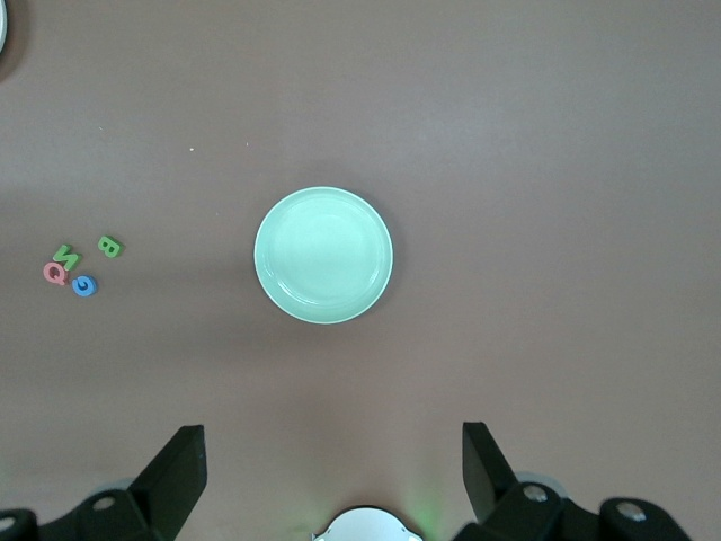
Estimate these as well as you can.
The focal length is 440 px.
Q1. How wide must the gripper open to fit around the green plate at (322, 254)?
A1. 0.199 meters.

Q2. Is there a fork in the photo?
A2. No, there is no fork in view.

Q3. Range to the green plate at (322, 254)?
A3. 0.645 meters.

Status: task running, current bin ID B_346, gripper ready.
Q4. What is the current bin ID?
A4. The current bin ID is B_346.

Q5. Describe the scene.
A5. An empty mint-green plate sits on a plain grey-brown surface, with a few small colorful letters to its left. Black gripper parts show at the bottom corners, with a white rounded object between them. Part of another pale, rounded item is cut off at the top left.

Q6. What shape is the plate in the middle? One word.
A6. Round

